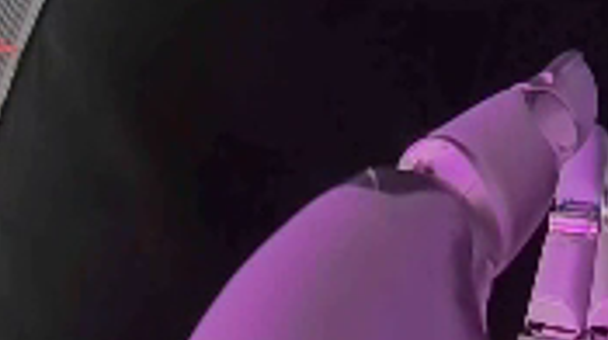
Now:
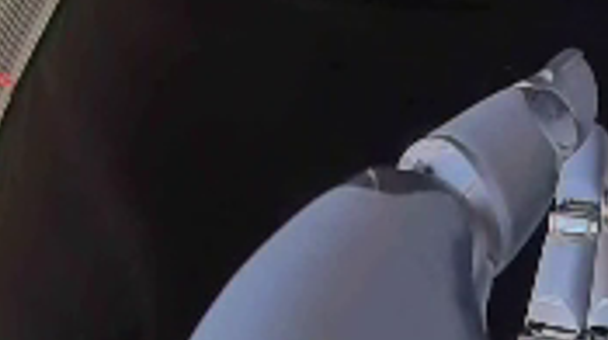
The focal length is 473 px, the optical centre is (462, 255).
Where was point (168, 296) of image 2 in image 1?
[186, 241]
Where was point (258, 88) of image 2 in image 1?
[268, 24]
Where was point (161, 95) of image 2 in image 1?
[170, 43]
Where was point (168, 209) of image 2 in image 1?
[182, 155]
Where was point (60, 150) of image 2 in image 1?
[70, 112]
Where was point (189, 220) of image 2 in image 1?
[204, 162]
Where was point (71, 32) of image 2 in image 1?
out of view
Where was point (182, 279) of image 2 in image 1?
[199, 222]
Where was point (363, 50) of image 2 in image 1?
out of view
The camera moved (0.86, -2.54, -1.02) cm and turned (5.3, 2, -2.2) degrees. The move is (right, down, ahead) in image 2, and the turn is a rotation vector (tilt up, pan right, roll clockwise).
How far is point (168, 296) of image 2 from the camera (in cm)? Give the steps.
In image 1: (186, 241)
Lens distortion: too large to triangulate
Depth by eye ≈ 64.4 cm
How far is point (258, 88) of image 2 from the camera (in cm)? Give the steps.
In image 1: (268, 24)
Lens distortion: too large to triangulate
Depth by eye ≈ 69.8 cm
